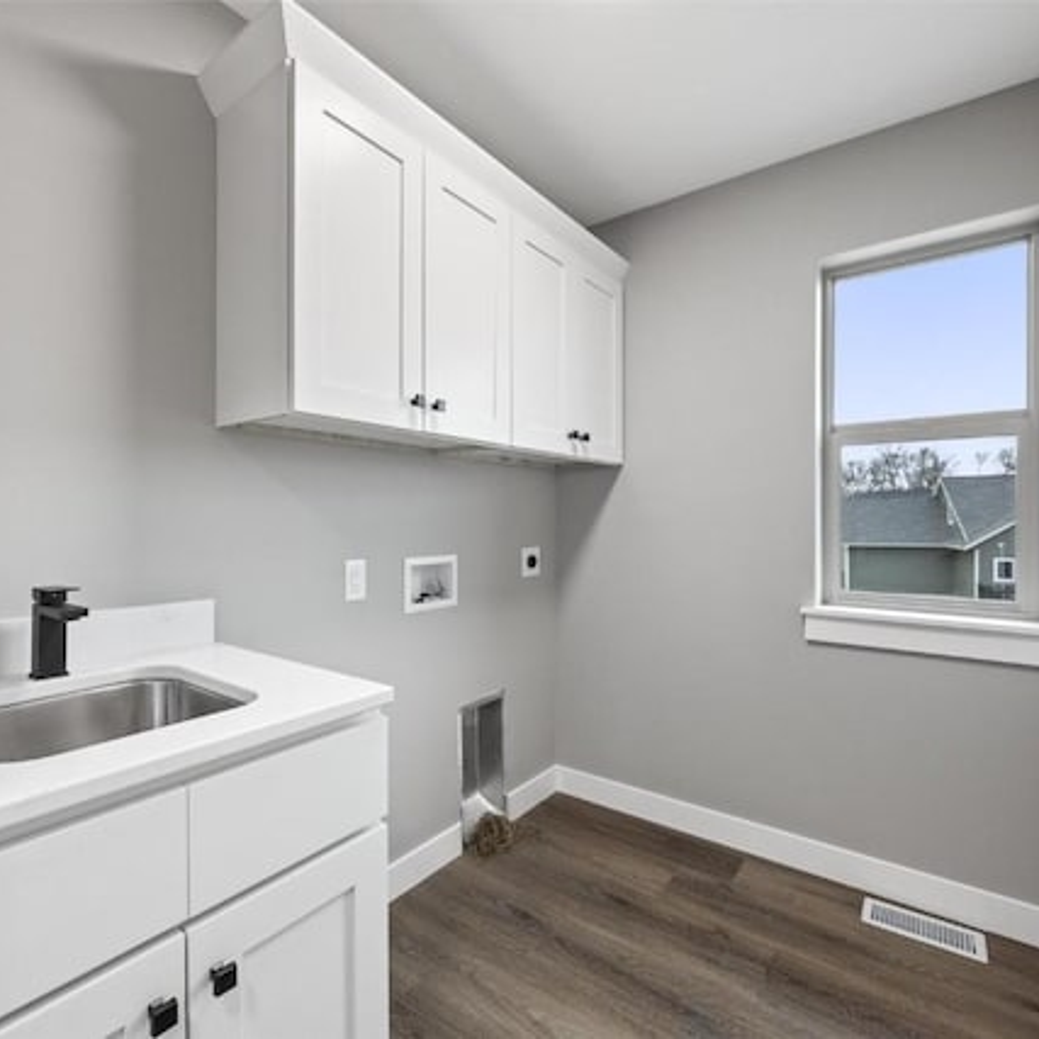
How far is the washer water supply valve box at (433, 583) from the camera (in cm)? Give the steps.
Endpoints: (429, 556), (429, 610)
True size ~ 19.6 cm
Size in the image = 610 - 556 = 54 px
Focal length ~ 620 px
Distance = focal length * true size / size in the image = 620 * 19.6 / 54 = 225.0 cm
